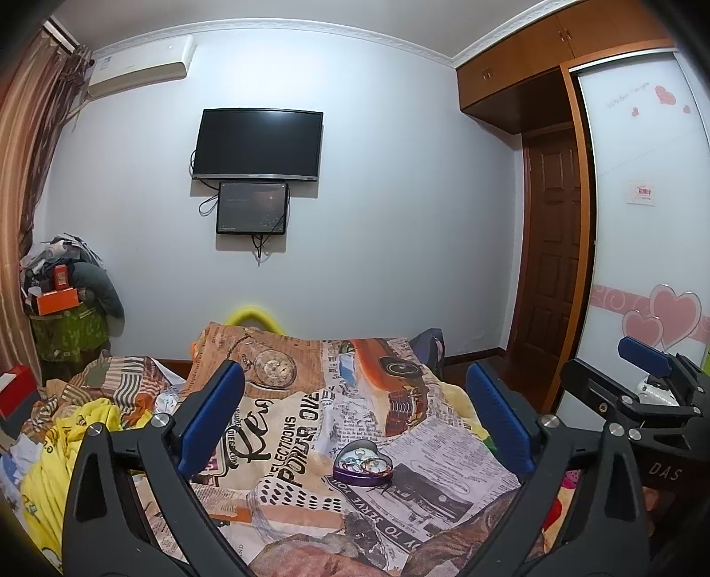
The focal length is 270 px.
Q: Does the spot at pixel (359,455) appear closer to the camera than the spot at pixel (139,325) in this picture?
A: yes
Q: Need depth of the spot at pixel (255,410) from the camera.
A: approximately 57 centimetres
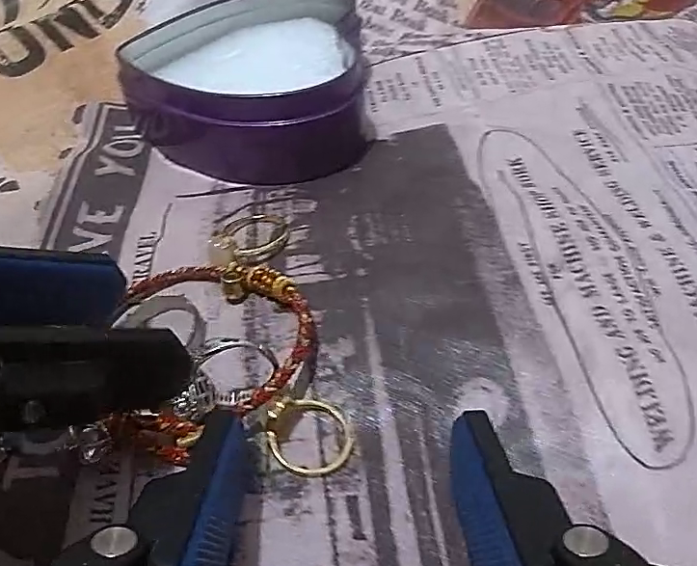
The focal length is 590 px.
Q: Does the spot at pixel (378,103) appear closer to the camera than the spot at pixel (53,487) in this picture?
A: no
Q: Need depth of the spot at pixel (547,214) from the camera.
A: approximately 17 centimetres
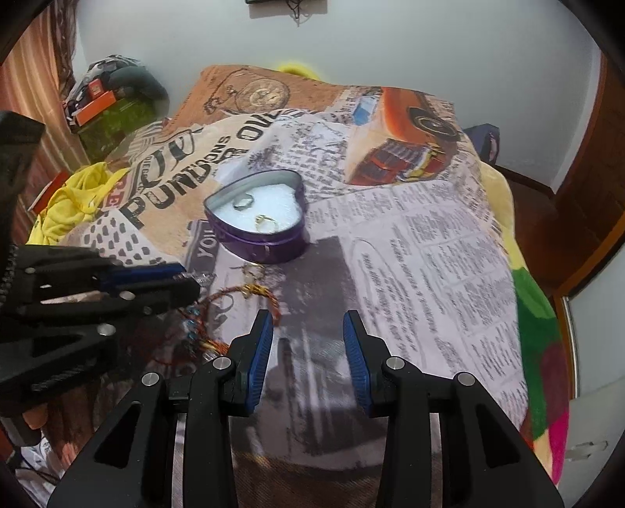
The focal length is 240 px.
Q: Does the spot at pixel (402,160) appear closer to the camera than the spot at pixel (181,389) in this picture?
A: no
Q: Need depth of the spot at pixel (459,318) from the camera.
A: approximately 15 centimetres
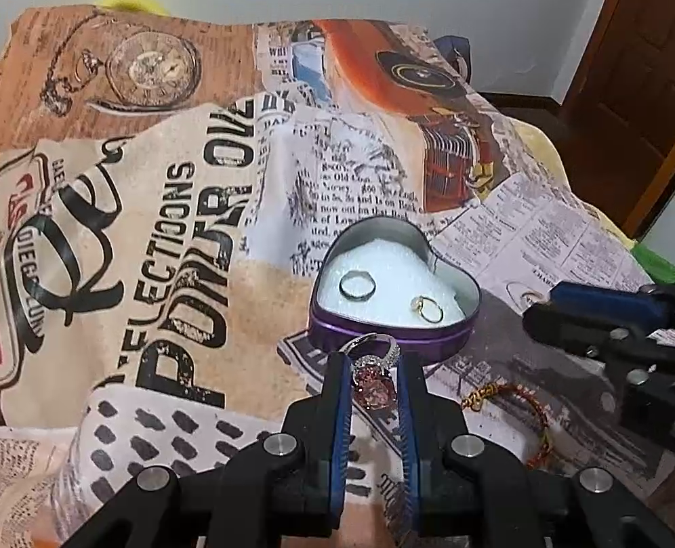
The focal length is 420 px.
Q: Does the spot at pixel (503,393) appear closer to the camera than the spot at pixel (115,152) in this picture?
A: yes
Q: Need depth of the spot at pixel (318,197) from the camera.
A: approximately 32 centimetres
